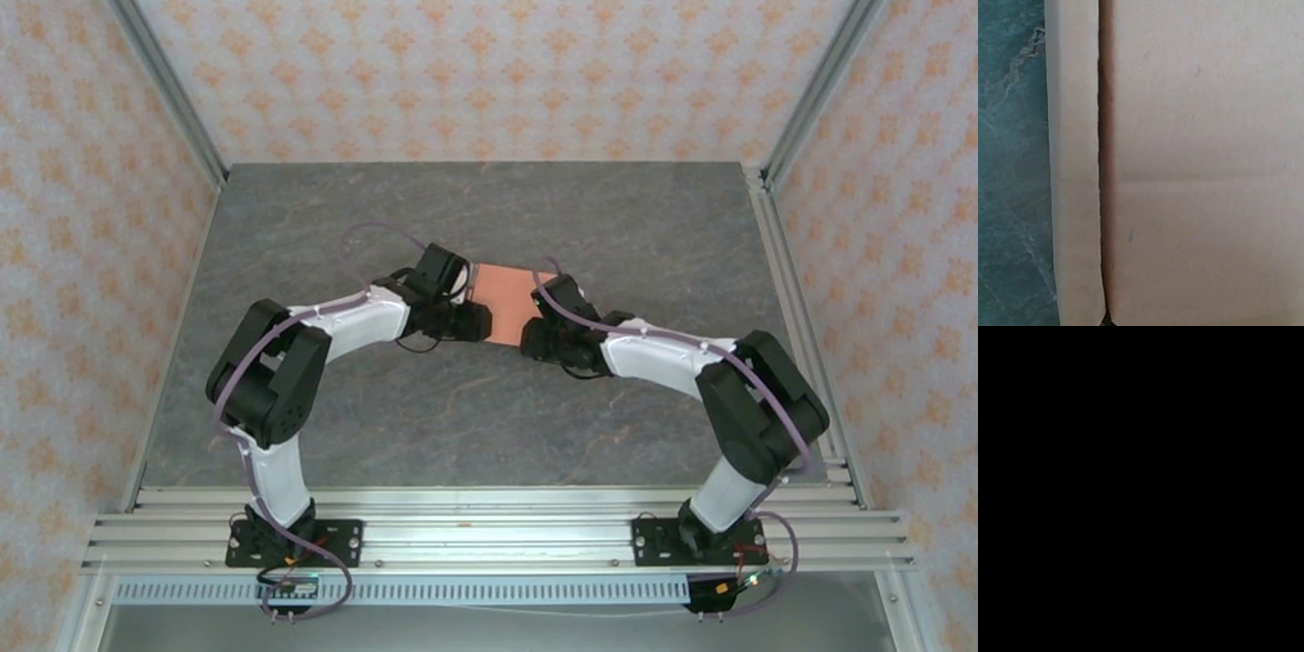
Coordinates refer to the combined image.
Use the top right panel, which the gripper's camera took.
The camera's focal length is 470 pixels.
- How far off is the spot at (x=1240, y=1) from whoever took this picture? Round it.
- Close to 9 centimetres.
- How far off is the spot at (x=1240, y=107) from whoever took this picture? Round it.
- Close to 9 centimetres.
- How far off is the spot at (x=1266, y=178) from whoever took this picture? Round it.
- Close to 9 centimetres.
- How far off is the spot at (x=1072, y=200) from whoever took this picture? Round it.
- Close to 8 centimetres.
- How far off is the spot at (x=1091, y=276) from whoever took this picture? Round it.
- Close to 8 centimetres.
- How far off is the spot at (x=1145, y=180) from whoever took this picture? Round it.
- Close to 8 centimetres.
